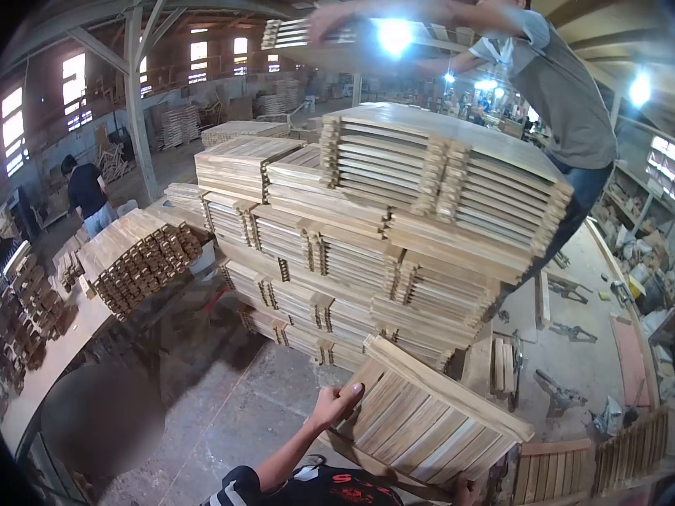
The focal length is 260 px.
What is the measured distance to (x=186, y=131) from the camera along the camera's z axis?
642.0 centimetres

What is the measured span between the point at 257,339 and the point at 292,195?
136.0 cm

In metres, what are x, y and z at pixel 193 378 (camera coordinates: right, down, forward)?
(-1.037, 0.874, 1.482)

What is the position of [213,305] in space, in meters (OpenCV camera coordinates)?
(-1.023, 0.421, 1.925)

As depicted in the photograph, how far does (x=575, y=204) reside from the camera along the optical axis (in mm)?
579

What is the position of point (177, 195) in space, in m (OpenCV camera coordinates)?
(-0.992, -0.353, 1.356)

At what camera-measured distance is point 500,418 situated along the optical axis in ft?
1.19

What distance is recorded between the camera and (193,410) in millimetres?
1269

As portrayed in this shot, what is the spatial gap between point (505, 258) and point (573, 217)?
351 millimetres

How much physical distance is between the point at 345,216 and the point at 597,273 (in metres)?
2.09

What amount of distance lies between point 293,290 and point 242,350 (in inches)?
38.09

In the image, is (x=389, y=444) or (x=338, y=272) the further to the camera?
(x=338, y=272)

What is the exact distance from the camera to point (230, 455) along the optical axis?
43.14 inches

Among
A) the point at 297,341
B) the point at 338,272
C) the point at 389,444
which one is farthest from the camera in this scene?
the point at 297,341

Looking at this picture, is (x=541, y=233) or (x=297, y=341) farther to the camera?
(x=297, y=341)

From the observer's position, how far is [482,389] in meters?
0.75

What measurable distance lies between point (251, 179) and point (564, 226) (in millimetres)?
1128

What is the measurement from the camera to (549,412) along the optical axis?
633 millimetres

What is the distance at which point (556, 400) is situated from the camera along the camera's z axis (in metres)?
0.66

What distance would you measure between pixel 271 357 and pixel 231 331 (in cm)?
45.7

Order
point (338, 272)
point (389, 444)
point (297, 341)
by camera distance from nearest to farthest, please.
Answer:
1. point (389, 444)
2. point (338, 272)
3. point (297, 341)

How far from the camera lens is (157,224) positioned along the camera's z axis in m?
0.98
